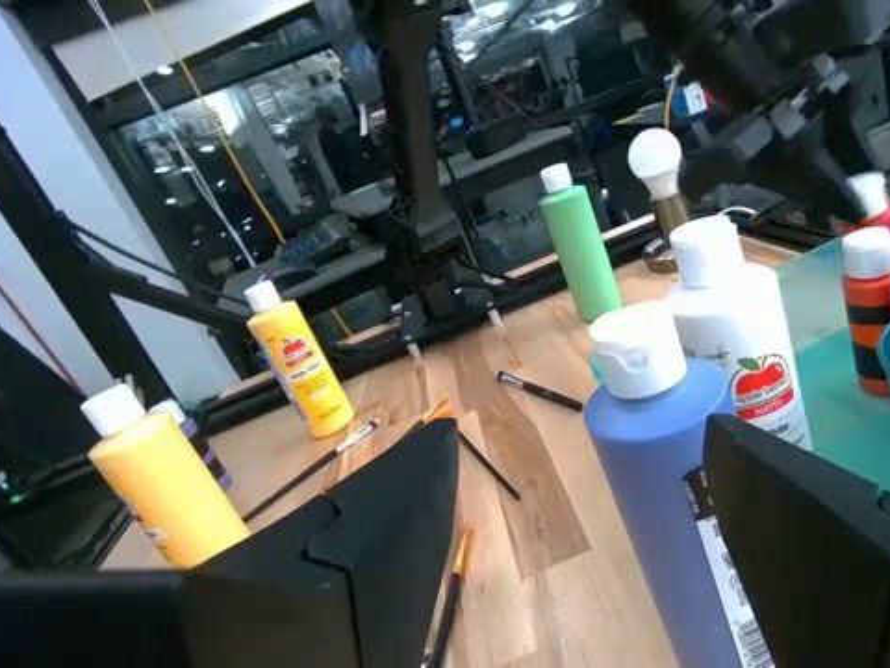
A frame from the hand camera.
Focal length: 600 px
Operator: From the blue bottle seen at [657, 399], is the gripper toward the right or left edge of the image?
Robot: left
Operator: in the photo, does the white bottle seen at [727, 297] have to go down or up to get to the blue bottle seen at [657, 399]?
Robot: down
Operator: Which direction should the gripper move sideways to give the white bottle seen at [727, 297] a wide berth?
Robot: left
